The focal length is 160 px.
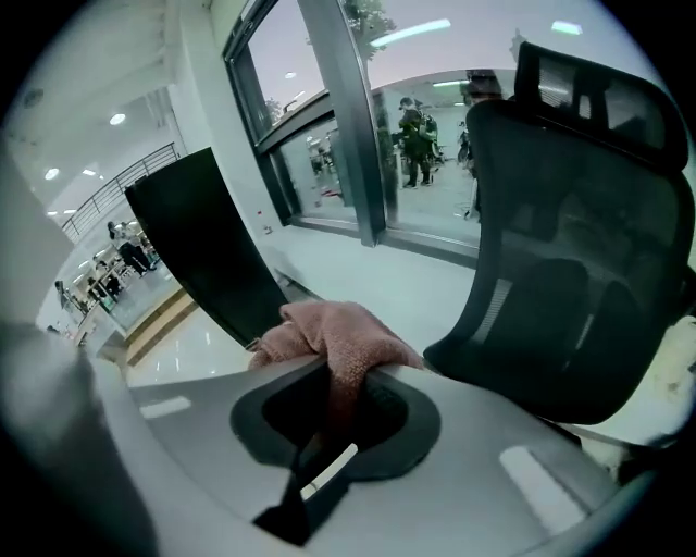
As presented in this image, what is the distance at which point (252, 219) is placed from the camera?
3.996ft

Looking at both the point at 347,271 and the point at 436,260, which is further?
the point at 347,271

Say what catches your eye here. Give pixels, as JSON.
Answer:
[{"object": "pink cloth", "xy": [338, 332]}]

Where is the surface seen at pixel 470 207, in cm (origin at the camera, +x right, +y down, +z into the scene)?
(45.3, -24.2, 48.1)

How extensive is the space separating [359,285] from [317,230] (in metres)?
0.67

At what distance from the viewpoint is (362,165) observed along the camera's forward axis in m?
0.59

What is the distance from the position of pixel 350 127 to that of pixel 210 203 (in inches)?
26.20

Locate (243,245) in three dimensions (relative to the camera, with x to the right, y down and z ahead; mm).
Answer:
(-507, -148, 746)

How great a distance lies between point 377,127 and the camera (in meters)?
0.51

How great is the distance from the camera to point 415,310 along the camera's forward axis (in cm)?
50.1

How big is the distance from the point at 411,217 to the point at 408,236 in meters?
0.09

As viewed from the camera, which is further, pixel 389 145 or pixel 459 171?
pixel 389 145

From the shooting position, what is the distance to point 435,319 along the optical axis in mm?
457

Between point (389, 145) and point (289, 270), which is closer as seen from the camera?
point (389, 145)

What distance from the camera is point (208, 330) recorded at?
1.24 meters

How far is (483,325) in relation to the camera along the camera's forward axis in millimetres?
225

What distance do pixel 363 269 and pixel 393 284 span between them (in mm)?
158

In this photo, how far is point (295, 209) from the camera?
1.42m
